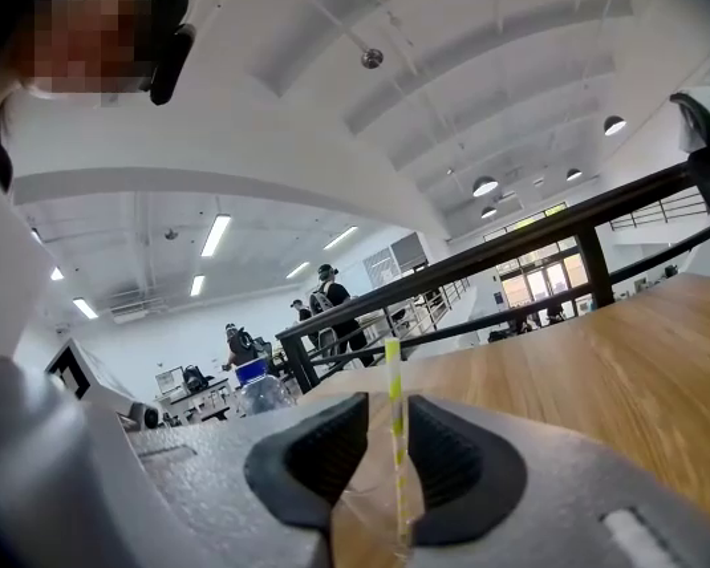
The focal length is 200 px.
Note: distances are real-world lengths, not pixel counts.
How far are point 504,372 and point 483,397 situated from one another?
0.272 ft

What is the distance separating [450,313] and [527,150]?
510.0 cm

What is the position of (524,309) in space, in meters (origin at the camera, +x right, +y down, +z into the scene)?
(0.520, 0.074, 0.486)

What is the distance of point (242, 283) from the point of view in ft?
18.713

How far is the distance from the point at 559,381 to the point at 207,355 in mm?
6504

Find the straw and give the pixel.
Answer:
[398, 451]

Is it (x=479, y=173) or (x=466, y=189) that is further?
(x=466, y=189)

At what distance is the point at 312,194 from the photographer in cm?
196.6

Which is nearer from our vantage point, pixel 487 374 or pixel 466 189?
pixel 487 374

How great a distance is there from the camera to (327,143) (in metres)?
2.408

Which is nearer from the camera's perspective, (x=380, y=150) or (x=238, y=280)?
(x=380, y=150)

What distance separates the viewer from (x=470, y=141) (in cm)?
358.9

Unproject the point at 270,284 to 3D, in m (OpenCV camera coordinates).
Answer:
(-2.648, 0.003, 6.129)

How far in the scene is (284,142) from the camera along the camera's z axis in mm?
1810

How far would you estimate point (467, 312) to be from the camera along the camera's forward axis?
469.6 centimetres

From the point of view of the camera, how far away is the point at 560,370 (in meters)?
0.211

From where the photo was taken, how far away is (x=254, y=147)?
1.514 meters

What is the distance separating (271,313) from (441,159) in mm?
6272
